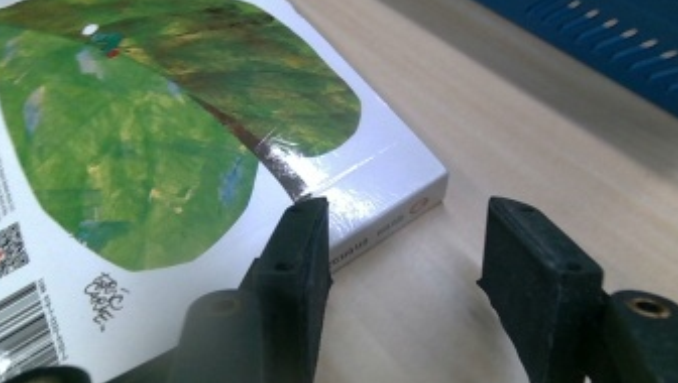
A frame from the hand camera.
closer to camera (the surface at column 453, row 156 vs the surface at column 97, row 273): The surface at column 97, row 273.
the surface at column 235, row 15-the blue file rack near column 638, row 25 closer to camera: The blue file rack near column 638, row 25.
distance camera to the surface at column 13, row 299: 9.8 cm.
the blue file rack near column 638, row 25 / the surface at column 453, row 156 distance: 6.6 cm.
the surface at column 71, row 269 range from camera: 10.0 cm.
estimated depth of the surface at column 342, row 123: 12.0 cm.
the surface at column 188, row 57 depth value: 15.4 cm.
